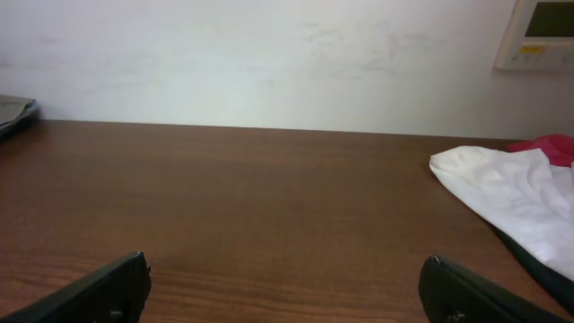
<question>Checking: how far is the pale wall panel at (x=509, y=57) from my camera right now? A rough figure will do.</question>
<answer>Around 52 cm.</answer>
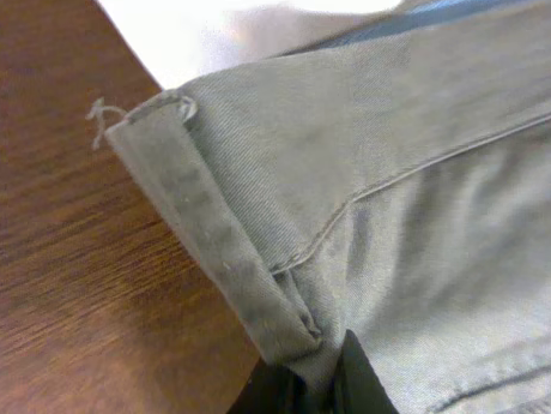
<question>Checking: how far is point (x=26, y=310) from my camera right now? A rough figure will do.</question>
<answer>Around 12 cm.</answer>
